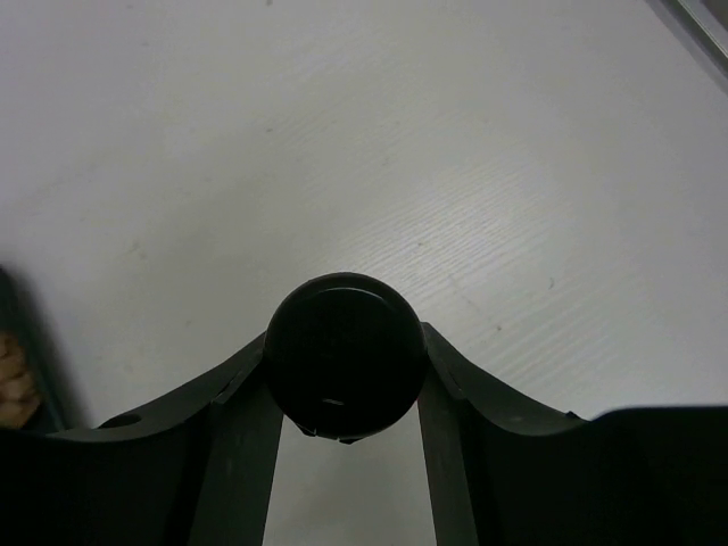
[INFO] camera range to point (497, 104): 25.6 cm
[INFO] farther from camera (point (165, 27) vs the black-capped bottle @ (345, 347)): point (165, 27)
[INFO] point (688, 168) camera range: 24.0 cm
[INFO] point (419, 80) camera depth: 26.3 cm
